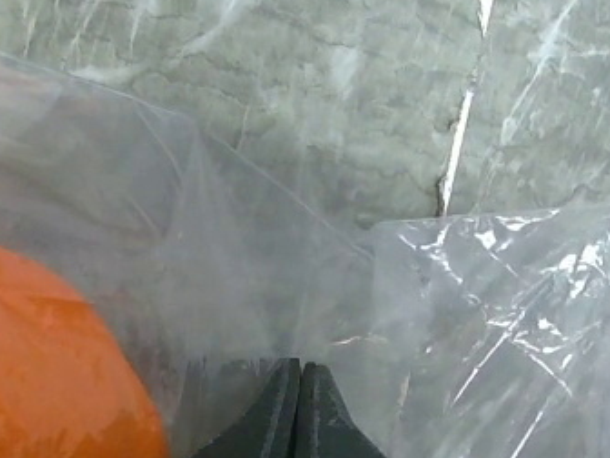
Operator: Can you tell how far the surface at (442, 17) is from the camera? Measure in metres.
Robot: 0.17 metres from the camera.
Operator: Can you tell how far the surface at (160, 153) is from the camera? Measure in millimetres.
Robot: That's 143 millimetres.
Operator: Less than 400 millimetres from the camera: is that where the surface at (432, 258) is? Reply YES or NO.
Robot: YES
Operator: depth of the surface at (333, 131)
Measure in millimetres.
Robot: That's 162 millimetres.
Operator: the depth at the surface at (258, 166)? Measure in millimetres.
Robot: It's about 154 millimetres away.
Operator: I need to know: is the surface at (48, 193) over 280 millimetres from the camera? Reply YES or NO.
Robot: NO
